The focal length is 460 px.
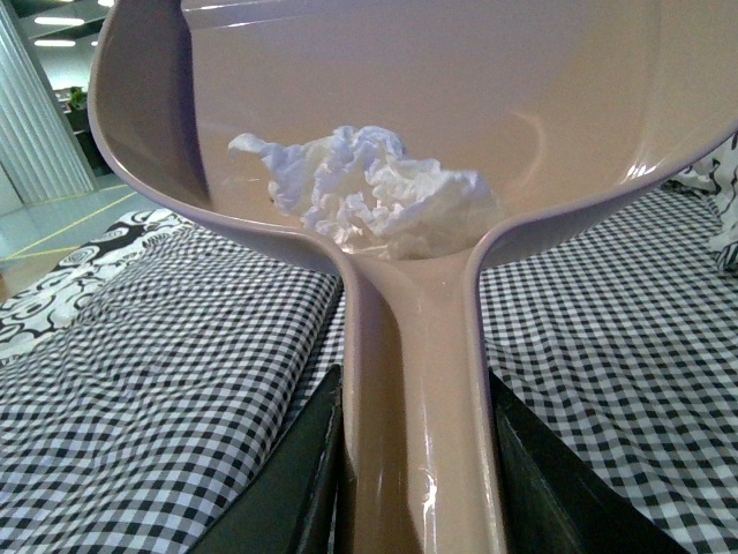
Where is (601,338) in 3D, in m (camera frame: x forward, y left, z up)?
(0.616, -0.313, -0.074)

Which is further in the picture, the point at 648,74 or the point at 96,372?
the point at 96,372

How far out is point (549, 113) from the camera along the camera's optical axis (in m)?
0.180

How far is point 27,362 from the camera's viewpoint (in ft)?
2.348

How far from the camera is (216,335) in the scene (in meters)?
0.687

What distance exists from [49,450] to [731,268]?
38.05 inches

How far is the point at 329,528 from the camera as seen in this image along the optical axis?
7.8 cm

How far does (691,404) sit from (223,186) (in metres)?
0.534

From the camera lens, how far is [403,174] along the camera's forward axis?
0.503 feet

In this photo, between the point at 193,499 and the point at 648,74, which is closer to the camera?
the point at 648,74

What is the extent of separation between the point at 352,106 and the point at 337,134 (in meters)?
0.025

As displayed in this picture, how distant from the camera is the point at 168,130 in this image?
0.188 meters

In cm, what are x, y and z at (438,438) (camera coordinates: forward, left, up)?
(8.6, -1.3, -2.9)

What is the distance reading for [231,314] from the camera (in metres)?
0.737

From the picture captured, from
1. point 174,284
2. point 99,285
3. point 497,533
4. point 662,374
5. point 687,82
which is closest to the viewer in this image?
point 497,533

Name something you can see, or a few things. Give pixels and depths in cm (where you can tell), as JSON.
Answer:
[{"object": "handle", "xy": [415, 394], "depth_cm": 9.3}, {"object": "tissue wad", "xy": [369, 191]}, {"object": "dustpan", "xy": [461, 104], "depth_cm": 18.6}, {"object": "bed", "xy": [151, 382], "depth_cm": 60.4}]

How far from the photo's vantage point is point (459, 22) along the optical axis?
0.191 m

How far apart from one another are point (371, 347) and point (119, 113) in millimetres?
142
